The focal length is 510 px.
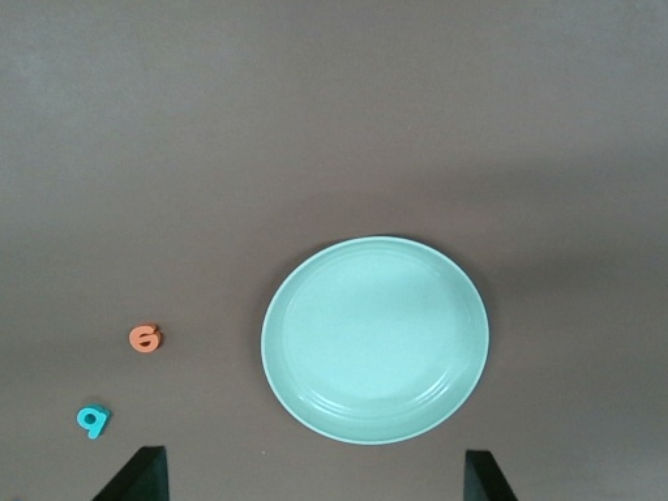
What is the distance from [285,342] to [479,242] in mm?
193

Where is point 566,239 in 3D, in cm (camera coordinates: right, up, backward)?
(20.4, 1.0, -43.4)

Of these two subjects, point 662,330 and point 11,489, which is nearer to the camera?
point 662,330

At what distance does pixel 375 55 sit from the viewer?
0.395 metres

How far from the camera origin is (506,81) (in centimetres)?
40.0

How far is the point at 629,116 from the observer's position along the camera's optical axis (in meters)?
0.407

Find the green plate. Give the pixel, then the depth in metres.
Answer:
(375, 341), 0.455 metres

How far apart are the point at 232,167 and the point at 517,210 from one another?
9.48 inches

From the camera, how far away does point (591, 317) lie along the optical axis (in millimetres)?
454

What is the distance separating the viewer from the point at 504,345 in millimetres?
460

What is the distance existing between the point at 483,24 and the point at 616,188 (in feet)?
0.582

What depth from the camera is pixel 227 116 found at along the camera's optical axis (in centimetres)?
40.7

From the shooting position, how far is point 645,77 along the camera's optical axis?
39.9 centimetres

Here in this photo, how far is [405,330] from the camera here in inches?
17.81

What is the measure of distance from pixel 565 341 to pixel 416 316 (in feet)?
0.478

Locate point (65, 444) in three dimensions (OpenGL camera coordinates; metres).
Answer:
(-0.260, -0.188, -0.488)

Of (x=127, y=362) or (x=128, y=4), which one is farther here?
(x=127, y=362)

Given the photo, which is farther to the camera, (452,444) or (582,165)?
(452,444)
